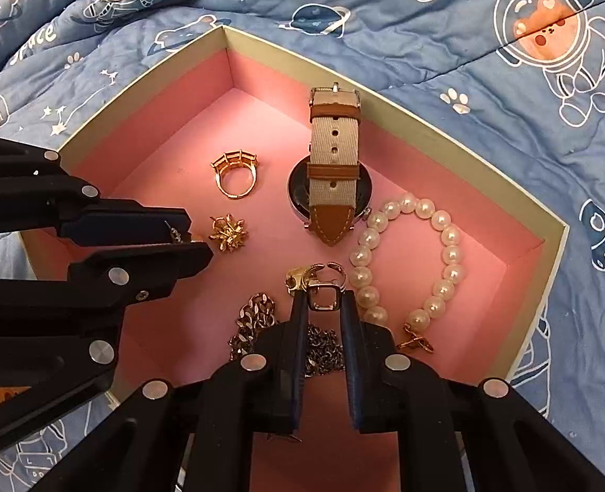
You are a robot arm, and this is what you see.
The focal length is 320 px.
Question: From where this photo was taken, how far away is the spot at (188, 327)?
A: 136 millimeters
B: 69 millimeters
Answer: A

Question: I wonder if the spot at (494, 281) is further away from the camera than the spot at (496, 149).
A: No
B: Yes
Answer: A

Question: Which of these is closer to the viewer: the spot at (215, 221) or the spot at (469, 403)?
A: the spot at (469, 403)
B: the spot at (215, 221)
Answer: A

Question: What distance is the spot at (535, 82) from the camera at?
A: 519 millimeters
B: 271 millimeters
C: 142 millimeters
Answer: C

Question: need distance the spot at (494, 281) to the spot at (215, 221)
A: 137 millimeters
B: 93 millimeters
C: 204 millimeters
Answer: A

Question: depth from camera for the spot at (100, 239)
A: 58 millimeters
B: 109 millimeters
C: 394 millimeters
D: 208 millimeters
Answer: B

